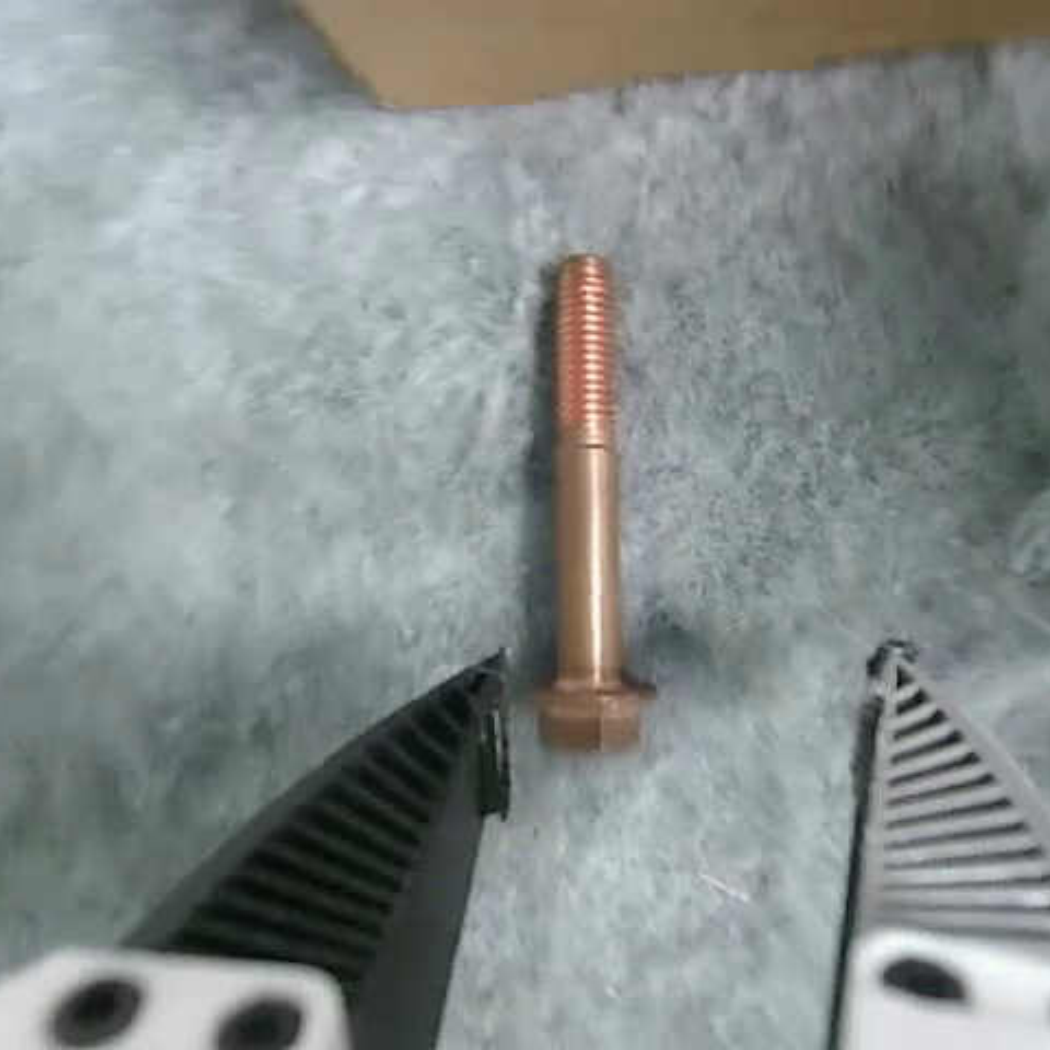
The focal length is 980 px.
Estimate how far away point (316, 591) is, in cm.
16.0
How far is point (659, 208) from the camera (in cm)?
15.2
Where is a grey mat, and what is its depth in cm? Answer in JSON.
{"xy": [134, 484], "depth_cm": 16.5}
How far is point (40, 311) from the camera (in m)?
0.17
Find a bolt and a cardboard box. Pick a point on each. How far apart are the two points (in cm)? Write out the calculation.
Bolt: pixel (589, 504), depth ≈ 14.4 cm
Cardboard box: pixel (744, 44), depth ≈ 14.4 cm
Offset across the image ≈ 7.0 cm
Depth offset = 14.4 - 14.4 = 0.0 cm
Distance = √(offset across the image² + depth offset²) = √(7.0² + 0.0²) = 7.0 cm
